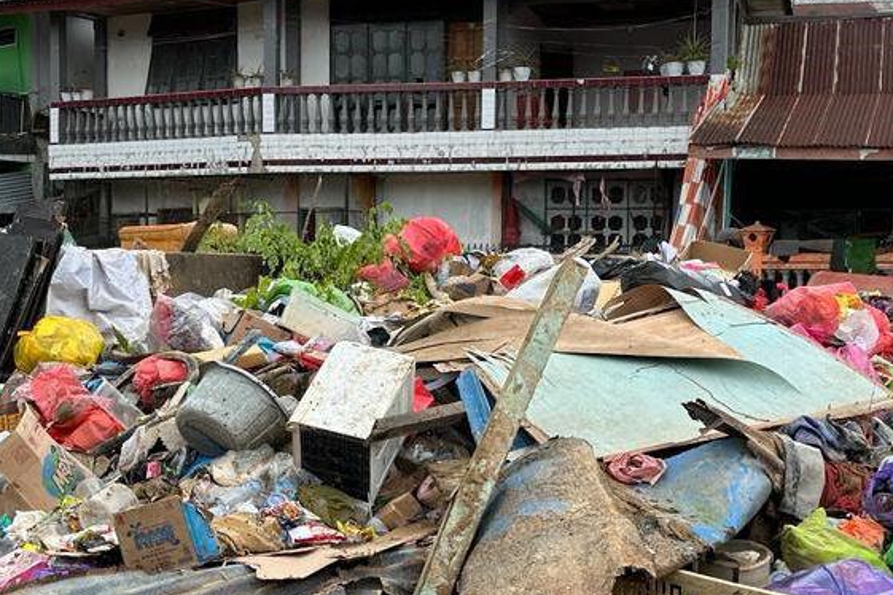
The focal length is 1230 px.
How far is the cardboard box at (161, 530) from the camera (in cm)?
383.0
